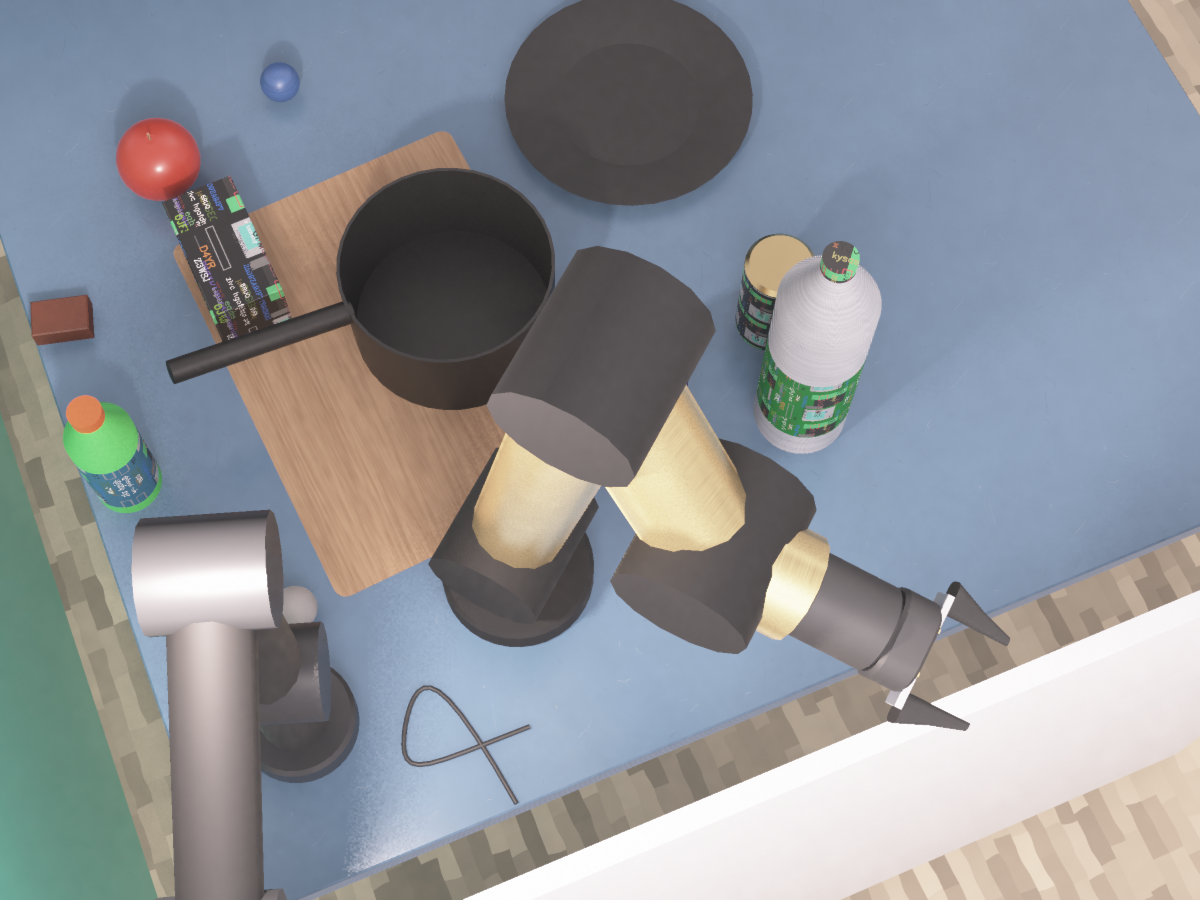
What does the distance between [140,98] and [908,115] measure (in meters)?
0.783

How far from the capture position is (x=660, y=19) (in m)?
1.918

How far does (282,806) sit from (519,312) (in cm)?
51.8

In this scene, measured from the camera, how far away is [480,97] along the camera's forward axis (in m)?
1.896

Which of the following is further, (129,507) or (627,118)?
(627,118)

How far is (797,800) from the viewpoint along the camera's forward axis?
1530mm

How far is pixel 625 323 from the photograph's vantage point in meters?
1.140

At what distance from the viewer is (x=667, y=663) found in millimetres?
1675

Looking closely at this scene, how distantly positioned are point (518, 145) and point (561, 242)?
0.111m

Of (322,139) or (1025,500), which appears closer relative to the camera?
(1025,500)

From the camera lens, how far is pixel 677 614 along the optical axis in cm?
128.7

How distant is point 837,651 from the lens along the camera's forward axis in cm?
130.6

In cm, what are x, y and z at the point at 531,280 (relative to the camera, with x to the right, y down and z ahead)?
(-6.7, -16.5, 181.3)

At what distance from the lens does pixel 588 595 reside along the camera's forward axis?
5.504ft

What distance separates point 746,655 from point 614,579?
42.0 centimetres

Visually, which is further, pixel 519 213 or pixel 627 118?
pixel 627 118

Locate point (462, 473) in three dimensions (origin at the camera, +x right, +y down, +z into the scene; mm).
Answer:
(-129, 22, 1742)

